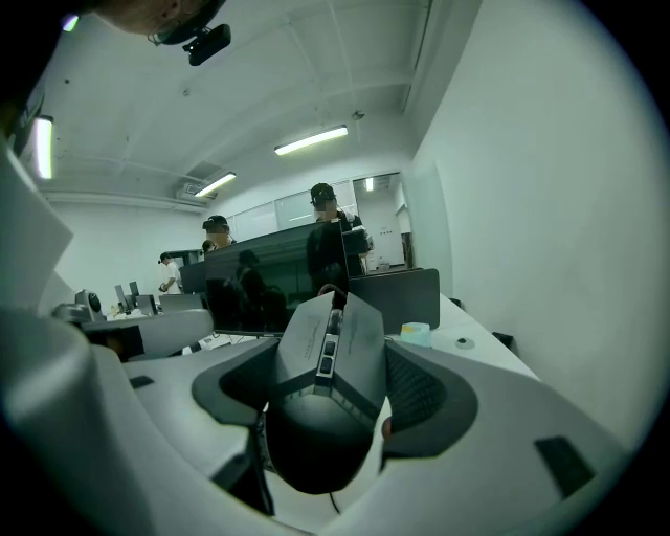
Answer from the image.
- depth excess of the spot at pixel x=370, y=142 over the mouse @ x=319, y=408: 8ft.
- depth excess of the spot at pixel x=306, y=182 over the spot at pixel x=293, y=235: 8ft.
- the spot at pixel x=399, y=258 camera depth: 10ft.
